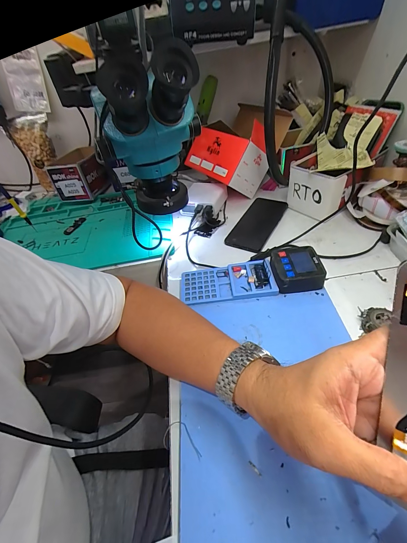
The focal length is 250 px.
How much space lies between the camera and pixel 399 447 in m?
0.16

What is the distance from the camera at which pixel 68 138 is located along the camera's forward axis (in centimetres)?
76.8

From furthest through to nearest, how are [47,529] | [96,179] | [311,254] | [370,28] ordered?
[96,179], [370,28], [311,254], [47,529]

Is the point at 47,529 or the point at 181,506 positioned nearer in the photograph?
the point at 181,506

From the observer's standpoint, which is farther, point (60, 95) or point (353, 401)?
point (60, 95)

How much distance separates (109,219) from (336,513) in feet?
2.05

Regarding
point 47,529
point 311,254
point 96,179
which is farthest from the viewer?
point 96,179

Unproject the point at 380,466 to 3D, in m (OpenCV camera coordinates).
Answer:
(0.103, 0.113, 0.148)

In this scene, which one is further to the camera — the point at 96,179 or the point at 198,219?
the point at 96,179

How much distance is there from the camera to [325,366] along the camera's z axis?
180 mm

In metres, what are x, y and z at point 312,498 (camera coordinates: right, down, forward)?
(0.097, 0.203, 0.227)

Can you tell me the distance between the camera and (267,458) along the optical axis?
0.821 feet

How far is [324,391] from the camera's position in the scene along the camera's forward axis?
172 mm

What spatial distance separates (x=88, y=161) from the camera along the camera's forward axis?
690 mm

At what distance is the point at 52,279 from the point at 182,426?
0.21 meters

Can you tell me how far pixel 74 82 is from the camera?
0.55 metres

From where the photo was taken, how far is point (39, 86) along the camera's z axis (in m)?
0.69

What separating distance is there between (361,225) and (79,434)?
24.50 inches

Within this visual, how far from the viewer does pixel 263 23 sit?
0.57 meters

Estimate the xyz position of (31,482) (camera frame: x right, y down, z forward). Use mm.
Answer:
(-177, 217, 262)

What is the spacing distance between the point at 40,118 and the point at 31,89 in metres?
0.08

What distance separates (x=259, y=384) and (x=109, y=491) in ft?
1.13

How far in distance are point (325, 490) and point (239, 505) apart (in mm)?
79
